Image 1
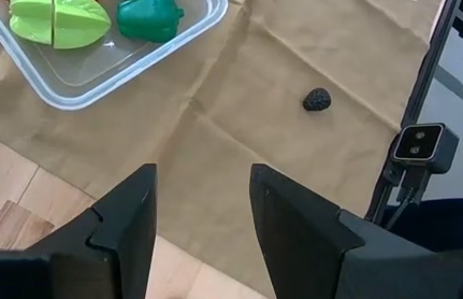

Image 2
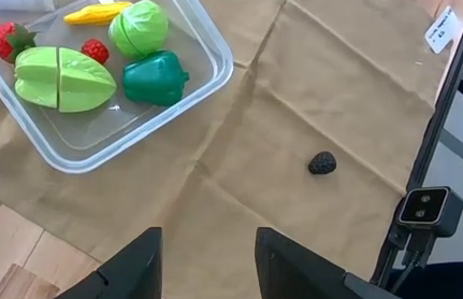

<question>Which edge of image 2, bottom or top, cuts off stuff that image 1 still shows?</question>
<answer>bottom</answer>
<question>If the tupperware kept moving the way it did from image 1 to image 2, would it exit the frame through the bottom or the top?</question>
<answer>the bottom</answer>
